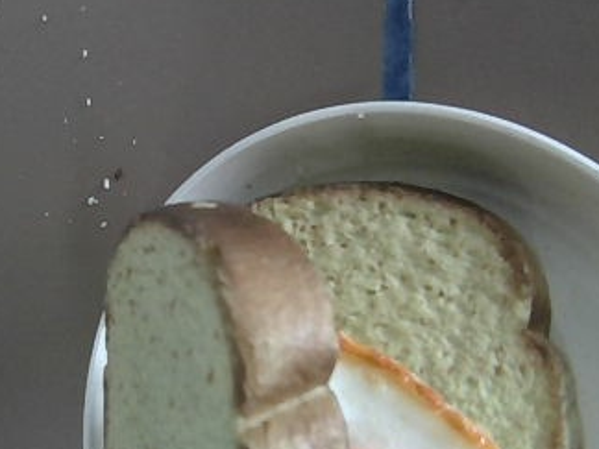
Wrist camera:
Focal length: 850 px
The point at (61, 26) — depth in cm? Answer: approximately 33.4 centimetres
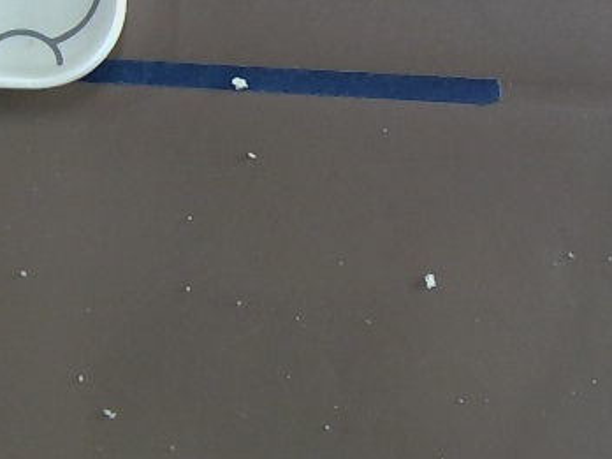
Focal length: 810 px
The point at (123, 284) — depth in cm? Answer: approximately 33.0 centimetres
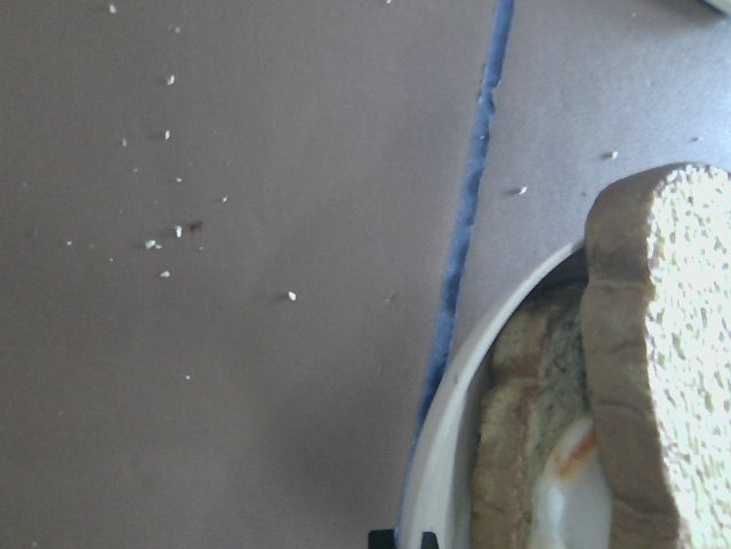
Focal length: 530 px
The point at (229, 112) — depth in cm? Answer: approximately 19.4 centimetres
